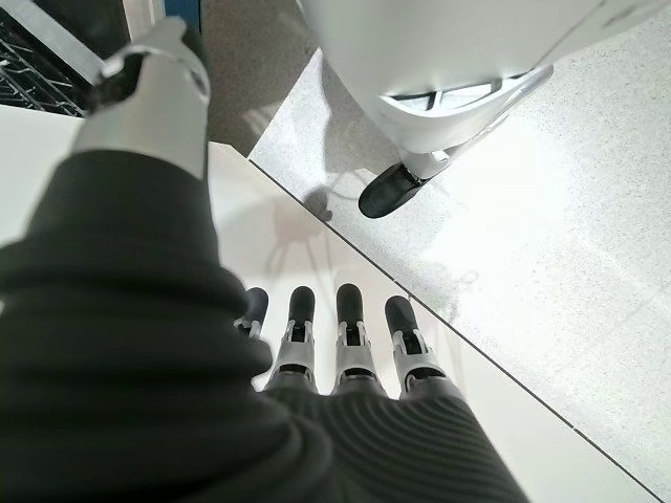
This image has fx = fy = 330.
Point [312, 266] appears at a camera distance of 38.6 centimeters.
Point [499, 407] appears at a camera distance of 41.9 centimeters.
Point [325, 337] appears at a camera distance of 28.5 centimeters.
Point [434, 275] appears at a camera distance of 61.6 centimeters.
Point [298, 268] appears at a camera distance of 36.0 centimeters.
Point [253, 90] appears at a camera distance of 63.8 centimeters.
